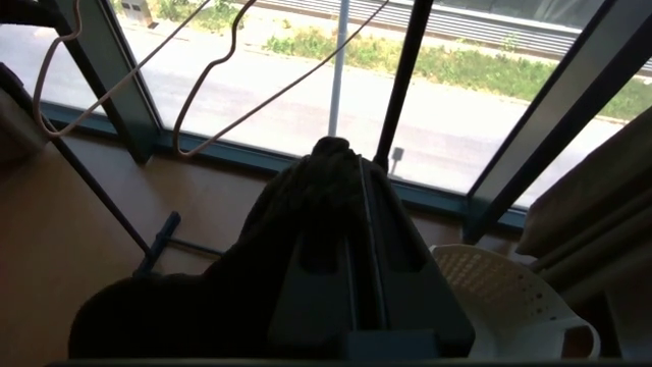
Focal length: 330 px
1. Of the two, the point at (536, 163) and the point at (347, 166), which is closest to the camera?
the point at (347, 166)
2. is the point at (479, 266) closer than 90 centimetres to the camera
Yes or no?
yes
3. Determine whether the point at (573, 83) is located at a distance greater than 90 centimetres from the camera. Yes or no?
no
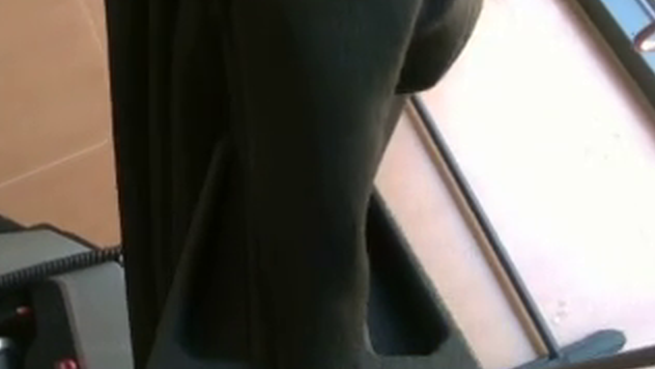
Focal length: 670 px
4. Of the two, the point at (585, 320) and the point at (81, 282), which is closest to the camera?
the point at (81, 282)
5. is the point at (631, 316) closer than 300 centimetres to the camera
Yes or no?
yes
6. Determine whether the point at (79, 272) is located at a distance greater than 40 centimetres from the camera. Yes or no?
yes
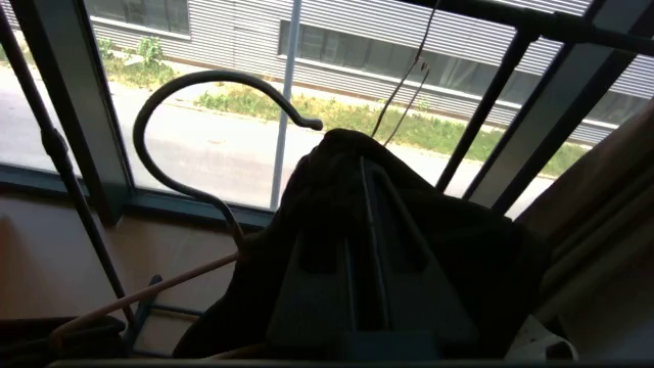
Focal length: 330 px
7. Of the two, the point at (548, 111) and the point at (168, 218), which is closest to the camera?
the point at (548, 111)
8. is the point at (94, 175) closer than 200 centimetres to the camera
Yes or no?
yes
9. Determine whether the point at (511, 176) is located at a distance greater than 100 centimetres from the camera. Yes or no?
no
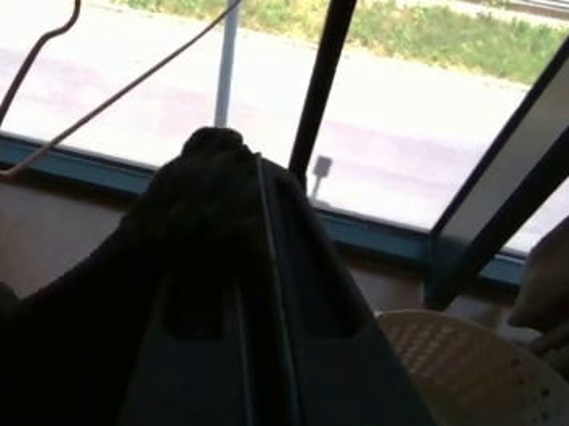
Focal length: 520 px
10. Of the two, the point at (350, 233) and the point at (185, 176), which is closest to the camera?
the point at (185, 176)
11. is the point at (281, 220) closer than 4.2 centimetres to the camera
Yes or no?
no
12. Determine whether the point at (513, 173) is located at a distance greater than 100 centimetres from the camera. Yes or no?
no
